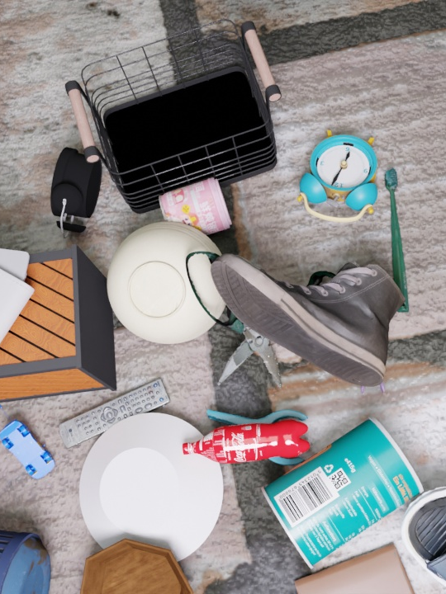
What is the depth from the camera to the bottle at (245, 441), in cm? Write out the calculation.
Edges: (182, 450), (305, 438)
Actual span across the view ≈ 13.9 cm
Apparent span = sqrt((305 - 182)^2 + (450 - 438)^2) = 124 px
Focal length ≈ 760 px
Distance from the camera = focal length * actual span / apparent span = 760 * 13.9 / 124 = 85.2 cm
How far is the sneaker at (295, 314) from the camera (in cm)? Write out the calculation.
Edges: (215, 286), (404, 298)
Actual span across the view ≈ 21.4 cm
Apparent span = sqrt((404 - 215)^2 + (298 - 286)^2) = 189 px
Distance from the camera = focal length * actual span / apparent span = 760 * 21.4 / 189 = 86.1 cm
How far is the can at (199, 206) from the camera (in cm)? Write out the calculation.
Edges: (164, 218), (224, 199)
Actual span across the view ≈ 7.9 cm
Apparent span = sqrt((224 - 164)^2 + (218 - 199)^2) = 63 px
Distance from the camera = focal length * actual span / apparent span = 760 * 7.9 / 63 = 95.3 cm
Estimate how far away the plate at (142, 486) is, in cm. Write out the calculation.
Edges: (177, 417), (177, 560)
Actual span across the view ≈ 16.2 cm
Apparent span = 560 - 417 = 143 px
Distance from the camera = focal length * actual span / apparent span = 760 * 16.2 / 143 = 86.1 cm
